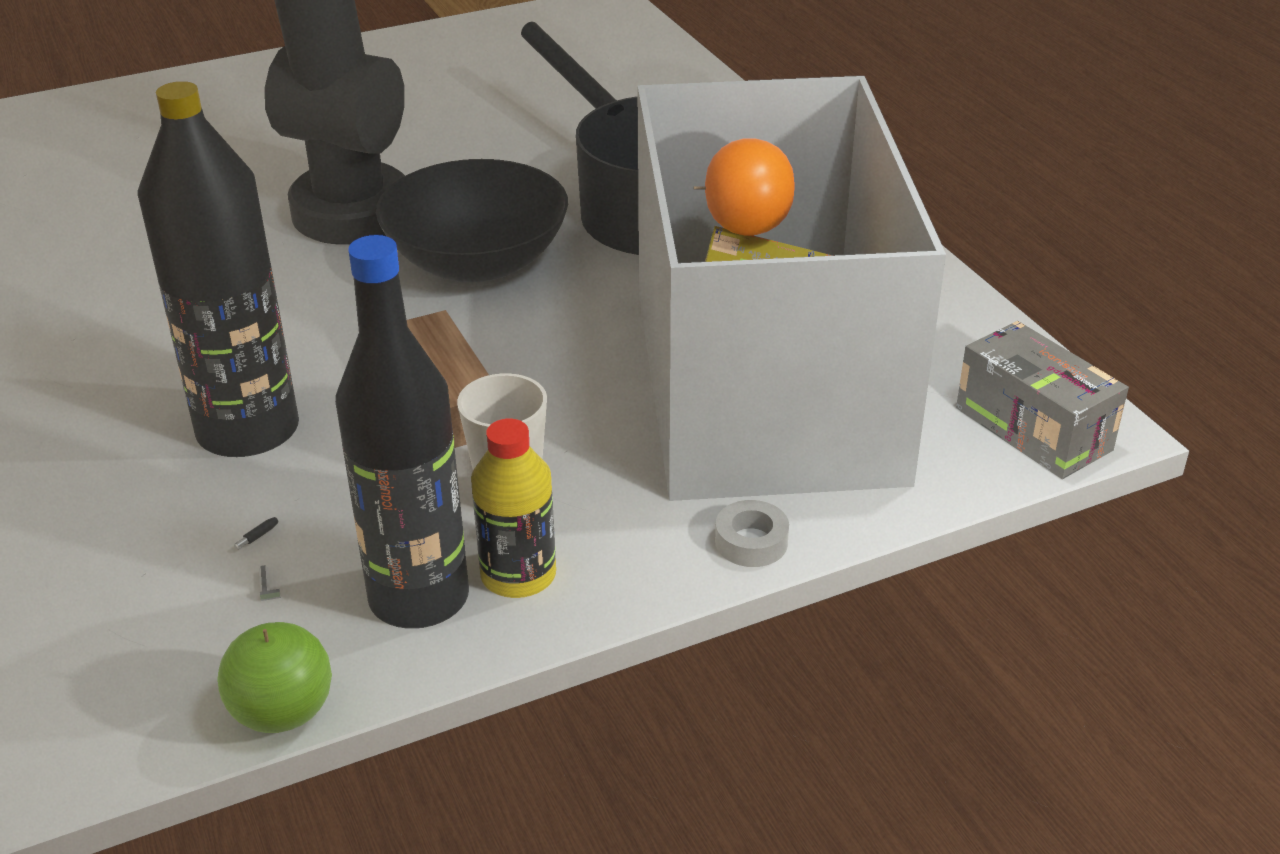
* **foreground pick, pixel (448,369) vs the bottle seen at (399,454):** The bottle seen at (399,454).
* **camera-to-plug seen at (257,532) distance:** 1183 mm.
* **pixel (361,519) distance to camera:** 1059 mm.
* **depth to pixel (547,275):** 1488 mm.
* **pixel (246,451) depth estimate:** 1265 mm.
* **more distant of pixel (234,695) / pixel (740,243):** Pixel (740,243).
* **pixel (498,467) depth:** 1074 mm.
